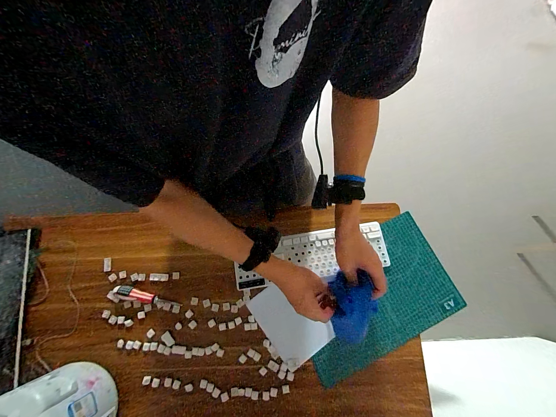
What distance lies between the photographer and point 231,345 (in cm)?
64.4

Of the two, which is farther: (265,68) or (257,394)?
(257,394)

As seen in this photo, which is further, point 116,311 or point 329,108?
point 116,311

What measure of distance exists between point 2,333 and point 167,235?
0.493 meters

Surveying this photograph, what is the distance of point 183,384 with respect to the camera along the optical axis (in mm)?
628

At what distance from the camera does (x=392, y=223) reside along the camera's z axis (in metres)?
0.707

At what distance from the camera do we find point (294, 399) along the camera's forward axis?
2.017 ft

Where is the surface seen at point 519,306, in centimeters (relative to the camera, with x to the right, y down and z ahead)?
(147.0, 59.7, 146.5)

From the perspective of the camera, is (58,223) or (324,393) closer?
(324,393)

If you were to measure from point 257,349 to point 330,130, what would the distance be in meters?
0.576

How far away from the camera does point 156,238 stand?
2.404 ft

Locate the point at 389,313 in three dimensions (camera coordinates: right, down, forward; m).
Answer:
(0.301, 0.285, 0.651)

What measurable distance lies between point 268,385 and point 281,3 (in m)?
0.760

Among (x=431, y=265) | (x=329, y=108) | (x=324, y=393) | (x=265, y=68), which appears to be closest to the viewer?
(x=265, y=68)

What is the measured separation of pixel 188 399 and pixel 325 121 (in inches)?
29.21

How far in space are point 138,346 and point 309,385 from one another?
0.468 metres

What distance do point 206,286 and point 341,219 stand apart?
17.26 inches

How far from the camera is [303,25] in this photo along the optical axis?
0.219 meters

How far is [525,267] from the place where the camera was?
1.527 m

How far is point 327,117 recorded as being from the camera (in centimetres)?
45.4

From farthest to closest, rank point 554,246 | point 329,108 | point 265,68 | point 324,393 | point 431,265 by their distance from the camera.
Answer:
1. point 554,246
2. point 431,265
3. point 324,393
4. point 329,108
5. point 265,68

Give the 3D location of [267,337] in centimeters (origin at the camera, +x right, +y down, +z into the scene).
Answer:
(-2.9, 34.7, 64.7)

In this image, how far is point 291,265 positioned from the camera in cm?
47.2
